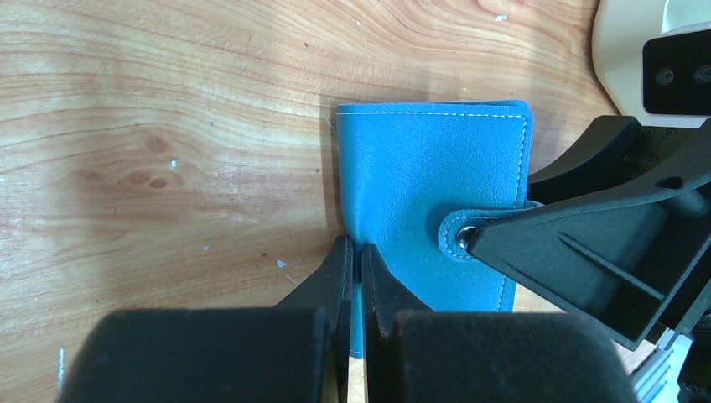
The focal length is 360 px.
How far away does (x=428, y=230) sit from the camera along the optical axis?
0.472 feet

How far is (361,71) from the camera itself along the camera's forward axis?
0.143m

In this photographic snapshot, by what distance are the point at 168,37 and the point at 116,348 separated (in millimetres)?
98

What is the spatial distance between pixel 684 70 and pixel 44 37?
0.860 ft

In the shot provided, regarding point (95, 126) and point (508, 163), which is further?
point (508, 163)

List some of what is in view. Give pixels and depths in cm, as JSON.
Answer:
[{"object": "teal card holder", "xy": [428, 185], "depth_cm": 14.0}]

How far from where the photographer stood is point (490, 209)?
142 mm

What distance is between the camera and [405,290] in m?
0.094

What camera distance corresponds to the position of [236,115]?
117 millimetres

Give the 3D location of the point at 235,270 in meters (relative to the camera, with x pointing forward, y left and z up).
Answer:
(0.126, 0.044, -0.023)

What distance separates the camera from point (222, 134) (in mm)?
115

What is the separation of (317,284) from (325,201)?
5.2 cm

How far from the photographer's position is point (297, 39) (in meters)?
0.125

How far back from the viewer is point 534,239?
0.135 m

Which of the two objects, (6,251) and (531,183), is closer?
(6,251)

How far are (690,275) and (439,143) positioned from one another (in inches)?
4.66

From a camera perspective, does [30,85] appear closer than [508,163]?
Yes

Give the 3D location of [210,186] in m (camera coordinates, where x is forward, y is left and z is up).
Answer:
(0.116, 0.049, 0.006)
